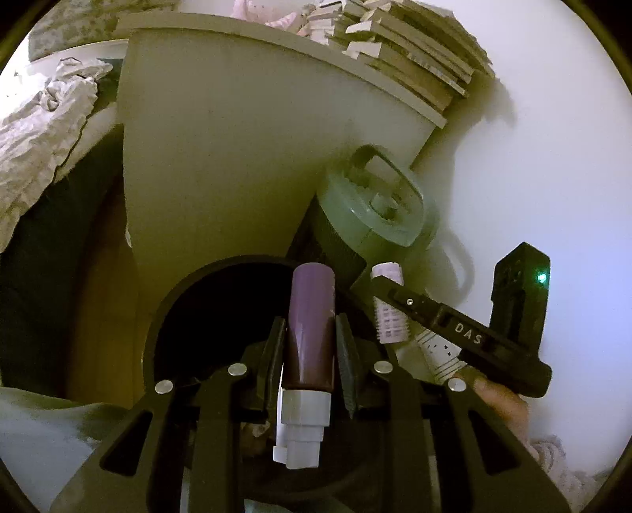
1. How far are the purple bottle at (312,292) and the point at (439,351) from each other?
Roughly 432 millimeters in a straight line.
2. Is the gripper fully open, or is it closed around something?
It is closed around something.
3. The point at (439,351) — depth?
Roughly 422 millimeters from the viewpoint.
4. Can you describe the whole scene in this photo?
A dark gripper is positioned over a round black bin in what looks like a bedroom, with a purple and white bottle between its jaws. Behind the bin are a pale cabinet with a stack of books or papers on top and a container with a greenish lid and a handle. Rumpled fabric lies on the left, and a plain white wall fills the right side.
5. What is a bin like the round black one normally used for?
Holding trash
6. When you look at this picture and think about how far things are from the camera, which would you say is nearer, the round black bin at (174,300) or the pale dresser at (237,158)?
The round black bin, I think.
